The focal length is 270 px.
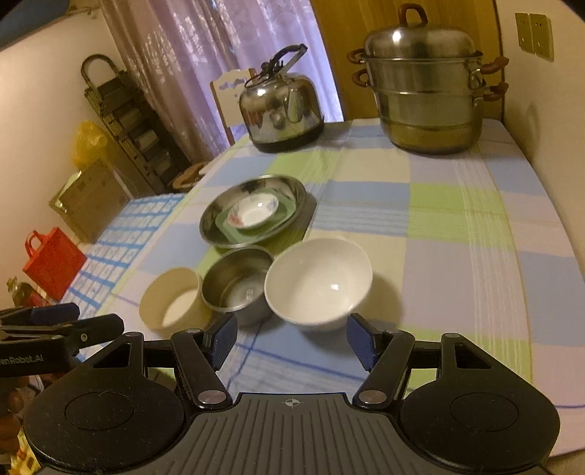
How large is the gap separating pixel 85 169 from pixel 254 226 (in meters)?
1.524

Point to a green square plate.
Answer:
(285, 216)

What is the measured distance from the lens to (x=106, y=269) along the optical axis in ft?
3.686

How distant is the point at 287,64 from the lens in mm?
564

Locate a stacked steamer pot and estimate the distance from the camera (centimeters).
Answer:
(428, 95), 41.2 centimeters

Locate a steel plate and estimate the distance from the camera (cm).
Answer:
(219, 234), 50.4 cm

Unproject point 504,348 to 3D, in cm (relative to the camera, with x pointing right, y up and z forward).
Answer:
(23.7, -10.7, 22.2)

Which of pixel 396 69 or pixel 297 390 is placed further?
pixel 396 69

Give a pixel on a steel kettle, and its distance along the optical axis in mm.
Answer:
(282,110), 628 mm

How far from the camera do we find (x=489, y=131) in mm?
518

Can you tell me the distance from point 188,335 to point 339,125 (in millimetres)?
797

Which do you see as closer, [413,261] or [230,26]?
[413,261]

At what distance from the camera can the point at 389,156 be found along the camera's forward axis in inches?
21.60

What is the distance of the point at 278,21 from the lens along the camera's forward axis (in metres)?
1.186

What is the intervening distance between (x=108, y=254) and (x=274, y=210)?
3.927 feet

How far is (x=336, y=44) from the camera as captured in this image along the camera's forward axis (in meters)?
0.586

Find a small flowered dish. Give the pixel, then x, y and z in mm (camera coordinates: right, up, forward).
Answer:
(252,212), at (-76, 79, 535)

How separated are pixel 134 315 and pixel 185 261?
0.144 meters

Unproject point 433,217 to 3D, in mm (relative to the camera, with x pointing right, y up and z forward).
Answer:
(226, 55, 390)

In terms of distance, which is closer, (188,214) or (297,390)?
(297,390)

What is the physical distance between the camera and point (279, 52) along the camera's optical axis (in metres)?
0.646

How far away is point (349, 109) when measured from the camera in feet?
2.417
